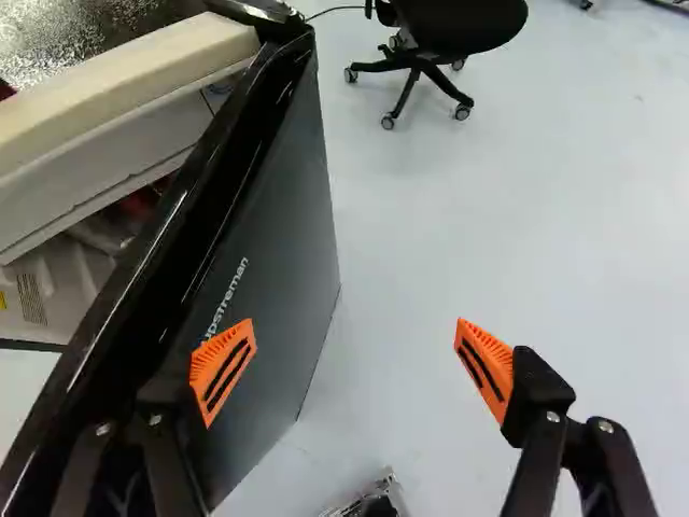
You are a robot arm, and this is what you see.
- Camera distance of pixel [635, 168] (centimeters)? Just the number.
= 119.6
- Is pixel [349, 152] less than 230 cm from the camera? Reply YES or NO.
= YES.
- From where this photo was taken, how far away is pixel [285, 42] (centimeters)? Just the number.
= 21.4
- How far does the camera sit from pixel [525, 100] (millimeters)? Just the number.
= 1337
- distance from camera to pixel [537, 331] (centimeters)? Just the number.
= 92.0
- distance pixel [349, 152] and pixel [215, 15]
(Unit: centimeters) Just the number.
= 103.2
